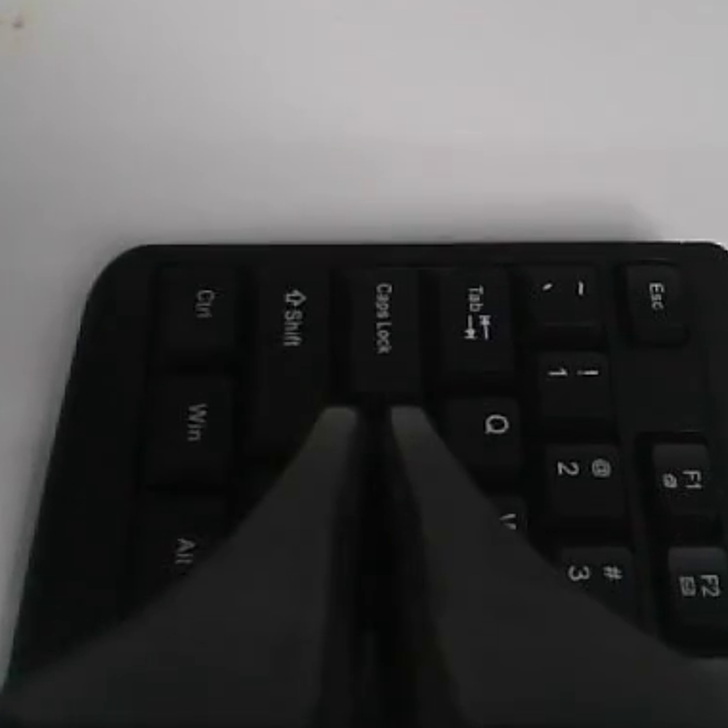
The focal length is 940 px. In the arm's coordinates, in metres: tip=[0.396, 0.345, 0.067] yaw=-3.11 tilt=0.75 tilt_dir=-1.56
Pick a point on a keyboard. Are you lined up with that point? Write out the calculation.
Keyboard: at (583, 375)
Spot straight below the gripper: (347, 573)
Offset right in the image ≈ 0.046 m
Offset up in the image ≈ 0.037 m
Image right, in the arm's axes = (cos(yaw), sin(yaw)) = (cos(-3.11), sin(-3.11)) = (-1.000, -0.032)
Image up, in the arm's axes = (-sin(yaw), cos(yaw)) = (0.032, -1.000)
Move = offset right · image right + offset up · image up = 0.046 · (-1.000, -0.032) + 0.037 · (0.032, -1.000) = (-0.045, -0.038) m
New position = tip + move = (0.396, 0.345) + (-0.045, -0.038) = (0.351, 0.307) m
Distance to move = √((-0.045)² + (-0.038)²) = 0.059 m
Lined up (within 0.02 m)? 0.059 ≥ 0.02, so no
